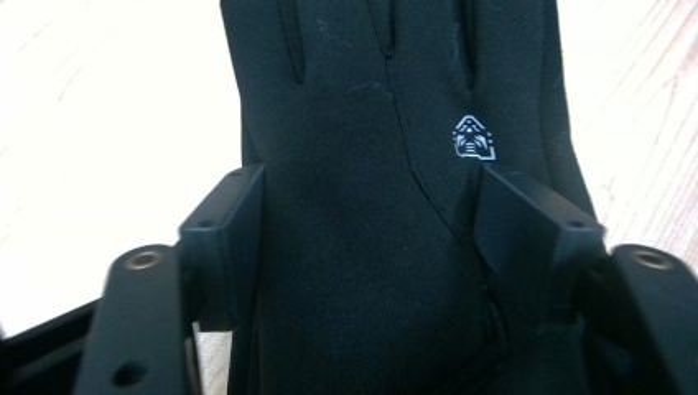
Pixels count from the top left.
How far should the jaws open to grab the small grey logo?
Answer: 11 millimeters.
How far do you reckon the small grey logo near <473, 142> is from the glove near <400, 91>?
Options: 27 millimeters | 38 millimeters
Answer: 27 millimeters
